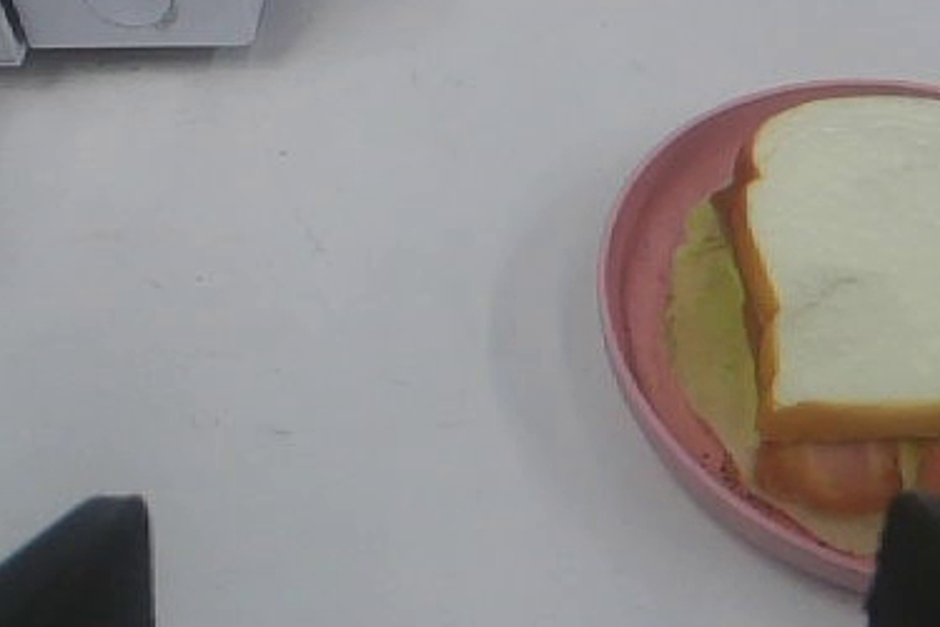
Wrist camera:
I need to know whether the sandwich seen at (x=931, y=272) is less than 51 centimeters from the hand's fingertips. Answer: Yep
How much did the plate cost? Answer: Can't tell from the photo.
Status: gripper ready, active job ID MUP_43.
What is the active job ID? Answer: MUP_43
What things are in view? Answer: A sandwich on a pink plate, part of a grey object at the top left, and dark gripper fingers over a white surface.
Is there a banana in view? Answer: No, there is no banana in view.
